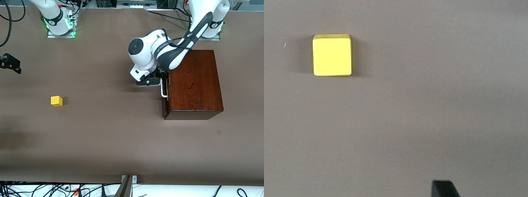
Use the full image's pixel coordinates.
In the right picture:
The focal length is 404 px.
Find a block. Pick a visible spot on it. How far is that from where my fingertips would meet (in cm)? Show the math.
Where the fingertips would meet: pixel (317, 190), depth: about 16.4 cm
Block: pixel (330, 55), depth: about 52.9 cm
Ahead = object depth - fingertip depth = 52.9 - 16.4 = 36.5 cm
Right of the fingertips: about -0.6 cm
Down from the fingertips: about -4.5 cm
Total distance = sqrt(ahead^2 + right^2 + down^2) = sqrt(36.5^2 + (-0.6)^2 + (-4.5)^2) = 36.8 cm
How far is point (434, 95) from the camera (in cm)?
58.4
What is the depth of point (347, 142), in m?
0.60
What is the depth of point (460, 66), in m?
0.58
